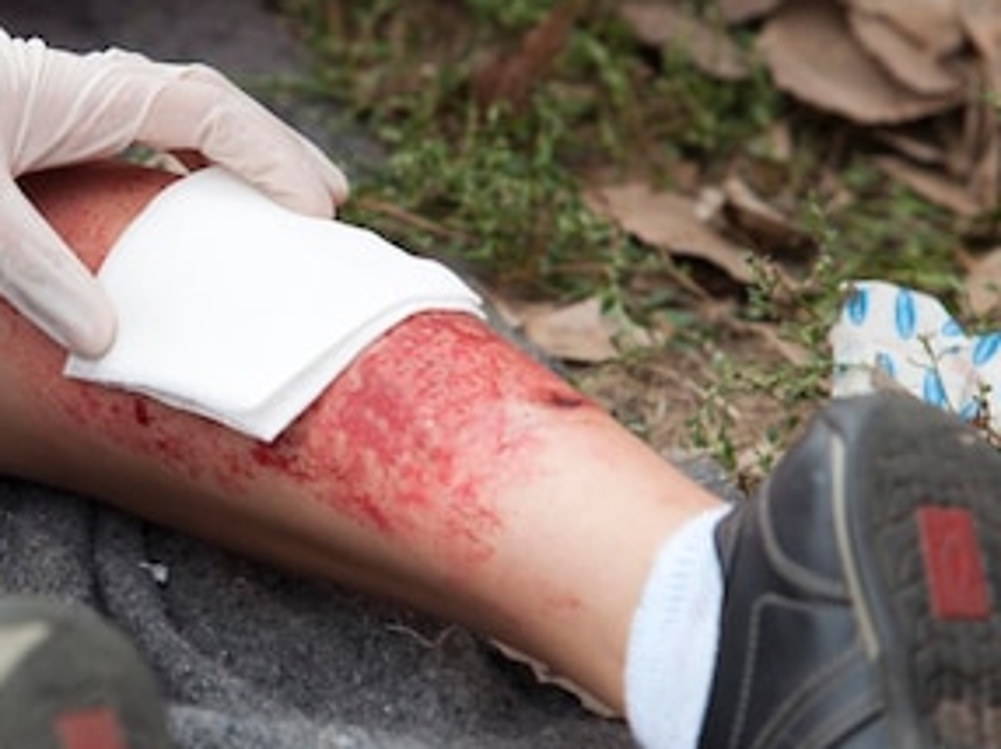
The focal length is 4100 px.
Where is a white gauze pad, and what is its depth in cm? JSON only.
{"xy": [250, 302], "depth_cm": 116.4}
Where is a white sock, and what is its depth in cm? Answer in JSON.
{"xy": [677, 649], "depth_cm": 109.4}
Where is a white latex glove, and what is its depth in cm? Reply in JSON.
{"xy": [1, 131], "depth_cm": 119.5}
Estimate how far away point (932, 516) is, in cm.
105.1
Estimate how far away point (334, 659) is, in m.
1.21
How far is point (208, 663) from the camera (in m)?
1.20
